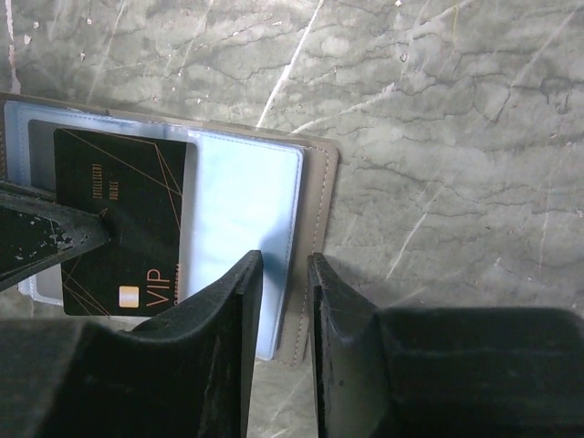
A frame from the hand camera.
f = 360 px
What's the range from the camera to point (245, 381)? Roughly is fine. 11 centimetres
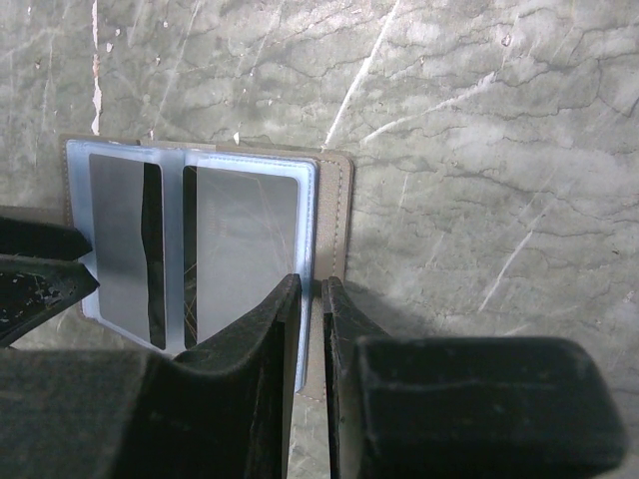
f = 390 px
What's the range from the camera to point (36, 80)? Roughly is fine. 20 centimetres
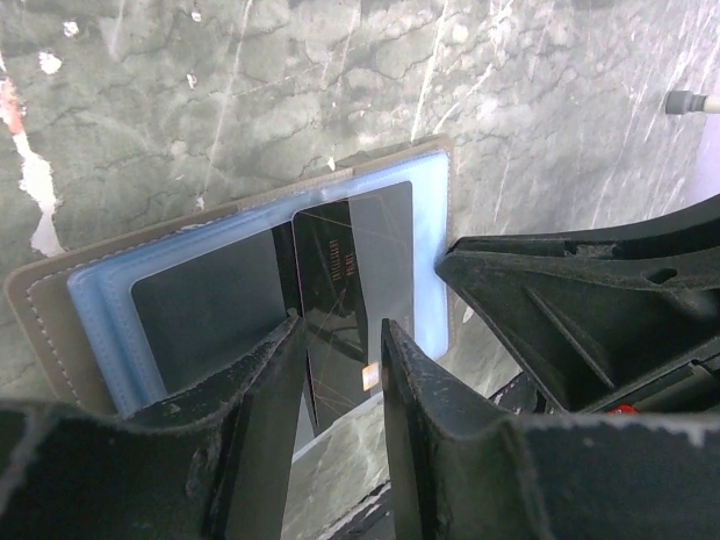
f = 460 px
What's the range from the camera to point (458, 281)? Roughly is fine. 19 centimetres
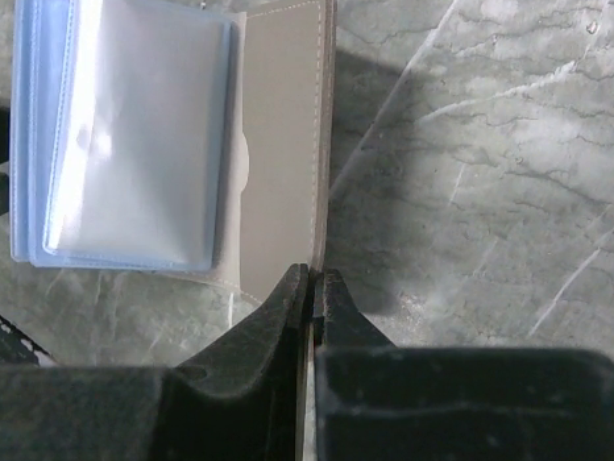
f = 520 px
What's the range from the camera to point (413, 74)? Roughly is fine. 16 centimetres
